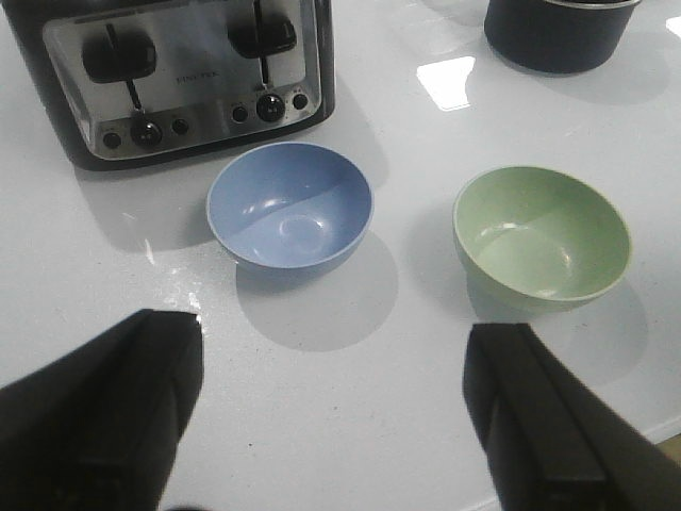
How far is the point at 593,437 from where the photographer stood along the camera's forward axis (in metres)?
0.08

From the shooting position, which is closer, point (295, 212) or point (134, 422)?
point (134, 422)

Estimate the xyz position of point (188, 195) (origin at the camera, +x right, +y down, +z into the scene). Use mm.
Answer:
(-144, -34, 494)

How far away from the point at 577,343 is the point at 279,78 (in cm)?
34.1

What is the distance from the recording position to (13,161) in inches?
20.29

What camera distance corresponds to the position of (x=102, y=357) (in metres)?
0.09

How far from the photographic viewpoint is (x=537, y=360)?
0.10 metres

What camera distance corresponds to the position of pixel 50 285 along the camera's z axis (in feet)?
1.41

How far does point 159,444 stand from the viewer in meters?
0.09

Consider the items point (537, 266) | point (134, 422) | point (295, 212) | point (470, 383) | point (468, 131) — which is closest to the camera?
point (134, 422)

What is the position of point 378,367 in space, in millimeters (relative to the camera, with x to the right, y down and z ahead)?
(28, 102, 391)

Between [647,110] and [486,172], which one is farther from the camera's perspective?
[647,110]

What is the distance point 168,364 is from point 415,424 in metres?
0.31

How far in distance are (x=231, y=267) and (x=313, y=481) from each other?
0.603 feet

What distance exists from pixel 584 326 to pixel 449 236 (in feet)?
0.42

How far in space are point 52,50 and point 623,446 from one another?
0.44m

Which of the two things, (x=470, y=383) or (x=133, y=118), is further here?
(x=133, y=118)

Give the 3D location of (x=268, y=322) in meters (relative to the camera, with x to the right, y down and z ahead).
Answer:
(-0.058, 0.071, 0.413)

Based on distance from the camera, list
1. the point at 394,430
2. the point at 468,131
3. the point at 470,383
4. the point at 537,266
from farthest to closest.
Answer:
the point at 468,131
the point at 537,266
the point at 394,430
the point at 470,383

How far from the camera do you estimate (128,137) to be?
0.47 m

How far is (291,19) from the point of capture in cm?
44.7

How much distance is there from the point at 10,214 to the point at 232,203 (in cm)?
20.8

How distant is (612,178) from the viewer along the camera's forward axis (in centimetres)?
51.7
